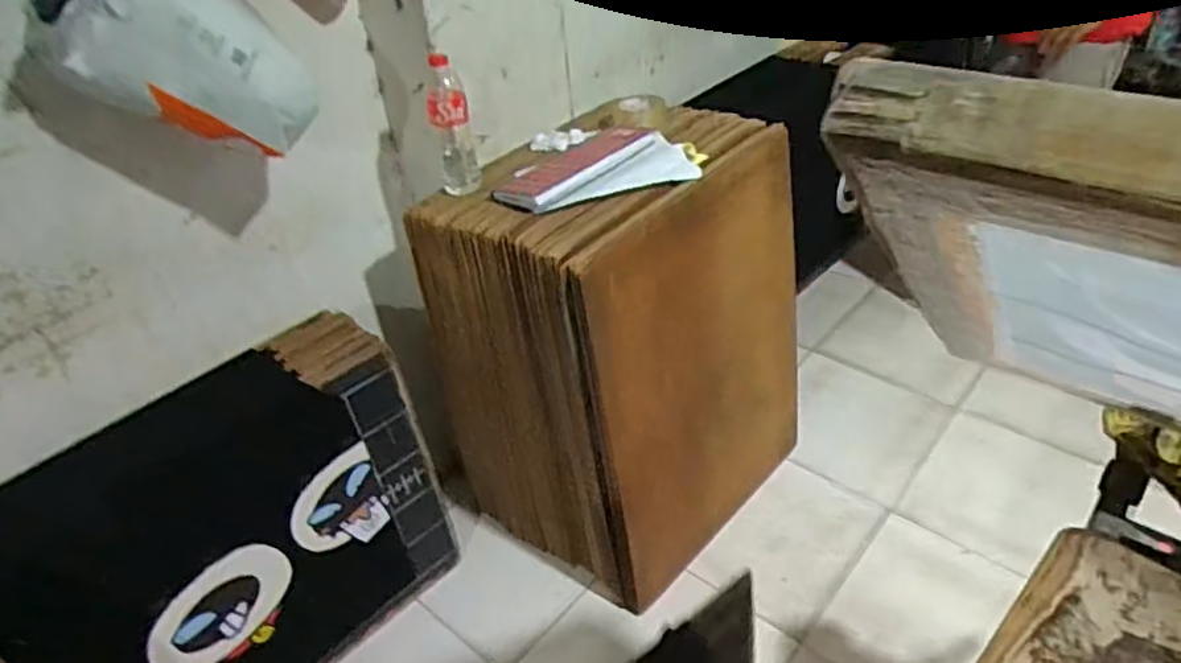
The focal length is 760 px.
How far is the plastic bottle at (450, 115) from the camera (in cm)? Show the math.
Edges: (435, 51), (464, 195)
Physical size ≈ 24.7 cm
Size in pixels = √((464 − 435)² + (195 − 51)²) = 147 px
Depth = focal length × physical size / size in pixels = 760 × 24.7 / 147 = 127.7 cm
